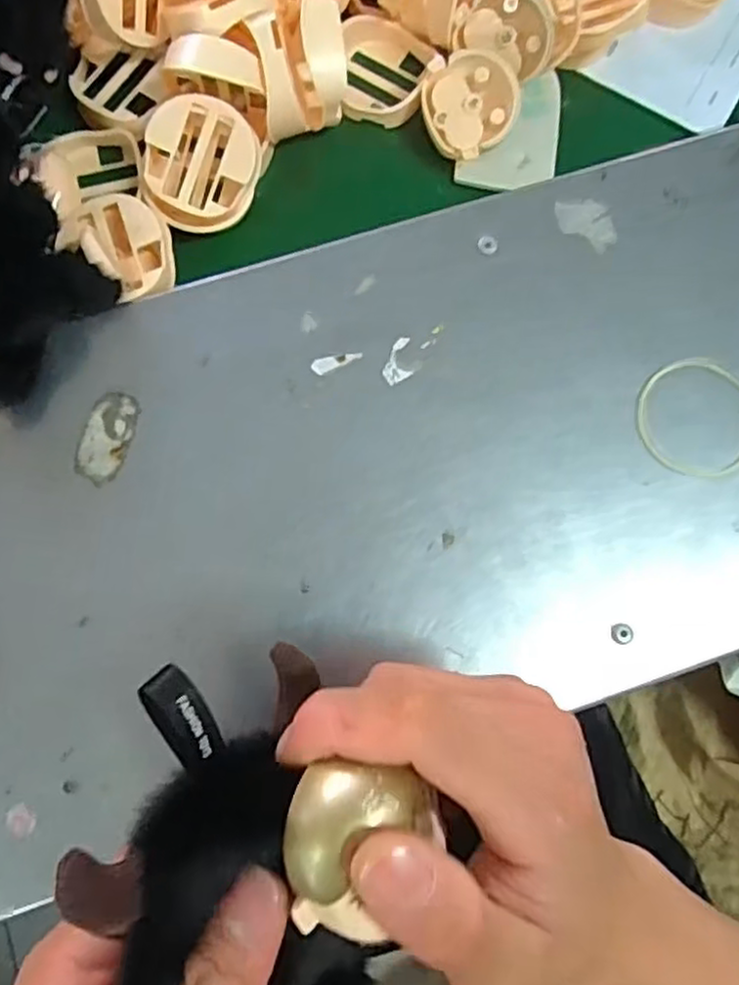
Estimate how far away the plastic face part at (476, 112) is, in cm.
35.4
